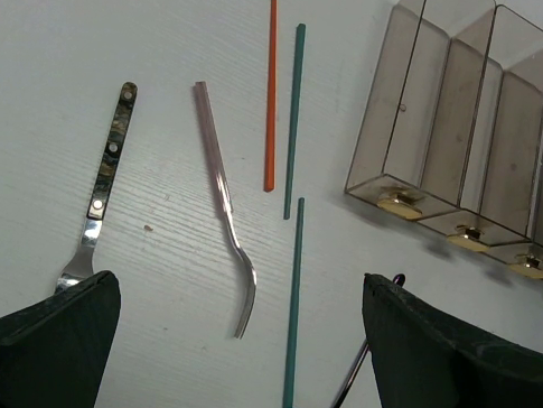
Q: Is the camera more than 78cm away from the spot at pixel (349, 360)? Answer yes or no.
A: no
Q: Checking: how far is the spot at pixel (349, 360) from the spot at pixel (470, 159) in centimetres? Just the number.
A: 25.3
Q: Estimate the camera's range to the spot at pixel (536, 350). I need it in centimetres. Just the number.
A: 46.5
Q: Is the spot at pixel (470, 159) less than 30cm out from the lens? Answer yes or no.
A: no
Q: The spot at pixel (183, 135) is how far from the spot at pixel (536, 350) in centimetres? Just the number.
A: 42.6
